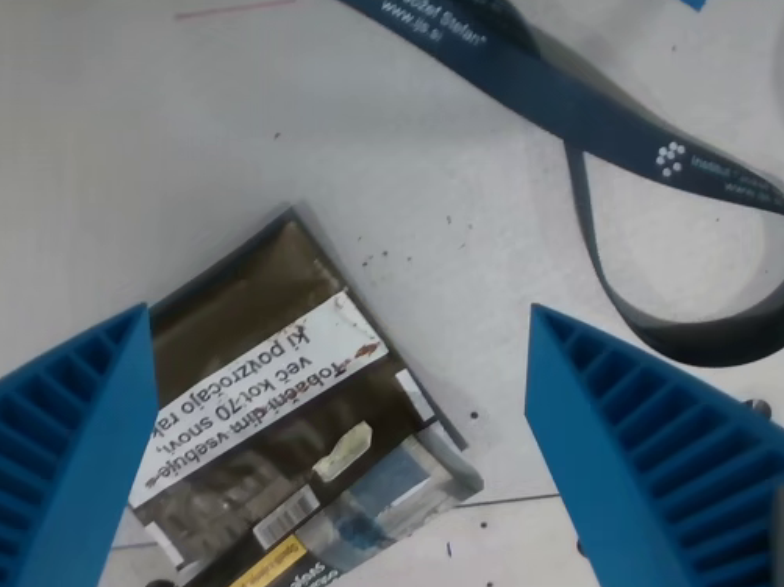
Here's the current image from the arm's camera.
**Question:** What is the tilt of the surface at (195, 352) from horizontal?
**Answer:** 2 degrees

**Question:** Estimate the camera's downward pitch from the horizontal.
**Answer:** 66 degrees

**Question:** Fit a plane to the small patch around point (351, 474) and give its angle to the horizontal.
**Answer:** 26 degrees

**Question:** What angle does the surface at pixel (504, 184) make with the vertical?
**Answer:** 90 degrees

